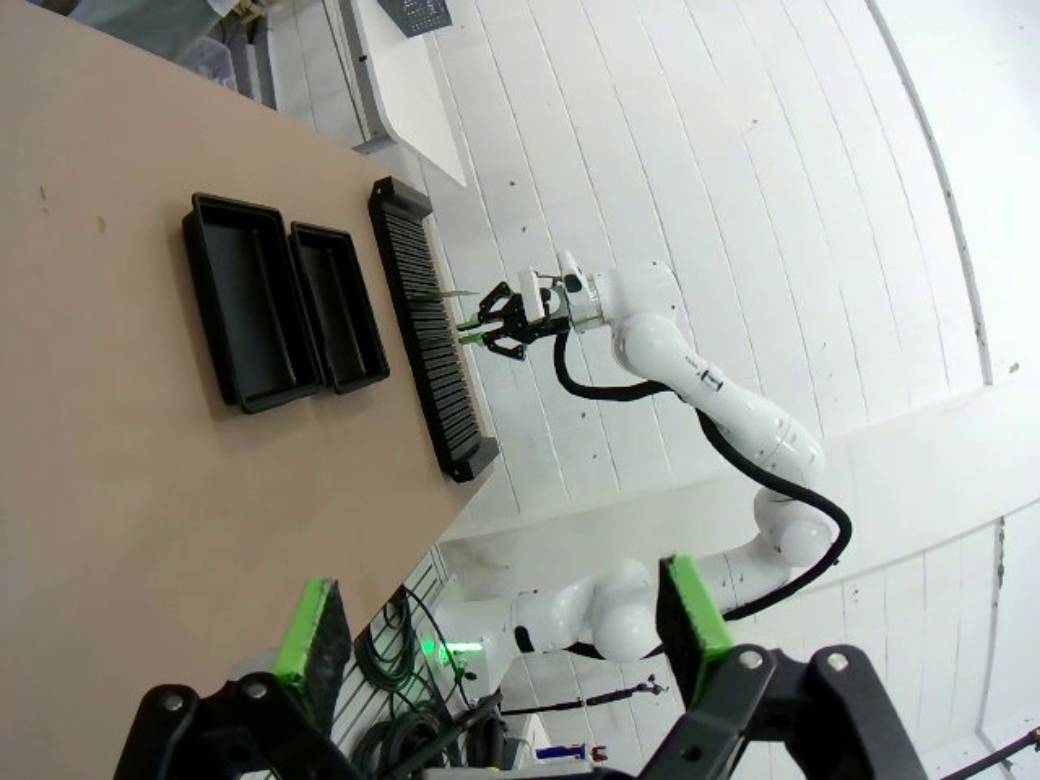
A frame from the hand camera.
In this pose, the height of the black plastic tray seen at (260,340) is 3 centimetres.
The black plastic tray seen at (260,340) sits 51 centimetres from the camera.
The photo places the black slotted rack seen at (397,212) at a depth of 89 centimetres.
